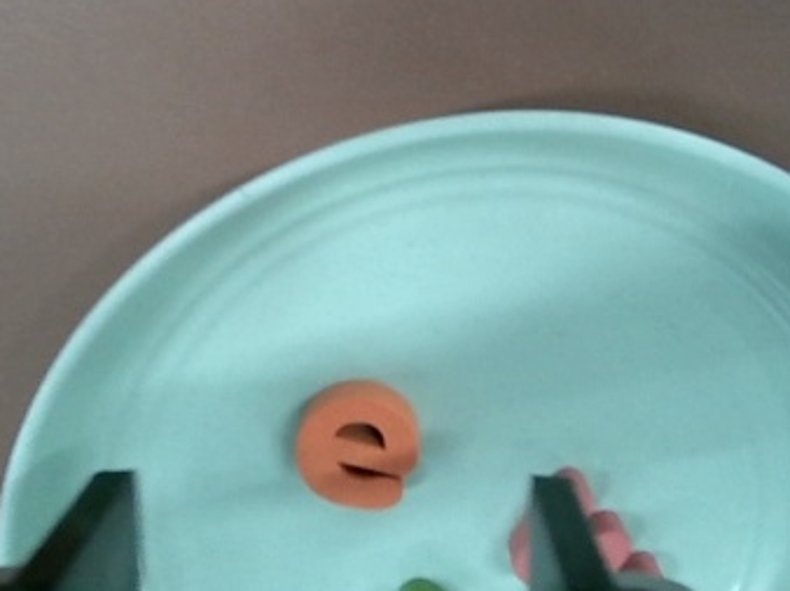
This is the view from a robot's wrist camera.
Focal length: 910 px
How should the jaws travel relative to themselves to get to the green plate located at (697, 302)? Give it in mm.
Right by 71mm, up by 34mm and forward by 21mm.
